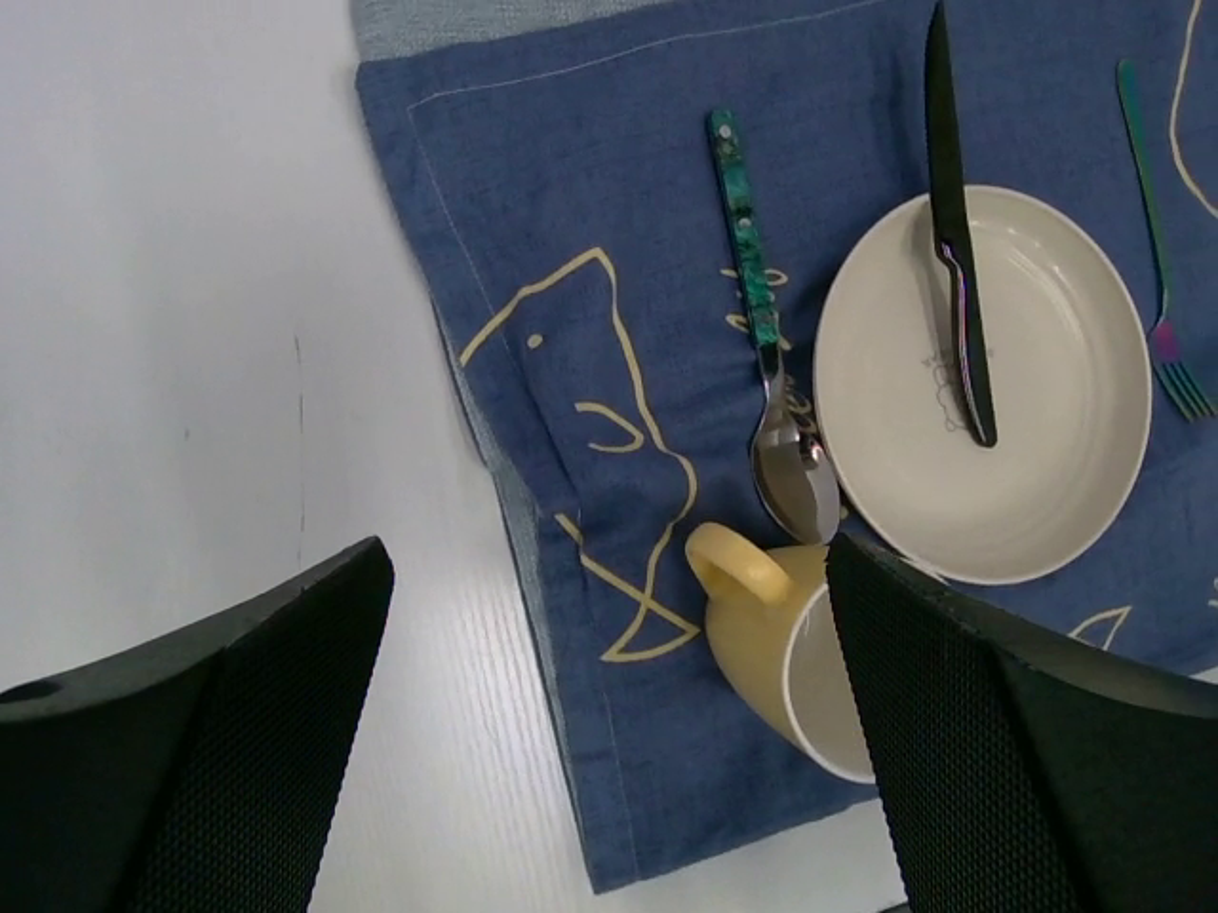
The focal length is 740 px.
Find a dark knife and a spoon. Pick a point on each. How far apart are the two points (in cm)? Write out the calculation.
Dark knife: at (954, 242), depth ≈ 35.8 cm
Spoon: at (792, 470), depth ≈ 34.3 cm
Difference across the image ≈ 14.0 cm
Depth difference = 35.8 - 34.3 = 1.5 cm
Total distance = sqrt(difference across the image^2 + depth difference^2) = sqrt(14.0^2 + 1.5^2) = 14.1 cm
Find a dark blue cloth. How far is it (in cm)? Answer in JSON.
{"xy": [543, 156], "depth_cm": 33.1}
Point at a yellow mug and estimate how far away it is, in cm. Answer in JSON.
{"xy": [771, 632], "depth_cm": 27.0}
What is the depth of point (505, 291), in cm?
32.6
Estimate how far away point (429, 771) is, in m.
0.32
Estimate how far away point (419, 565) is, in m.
0.32
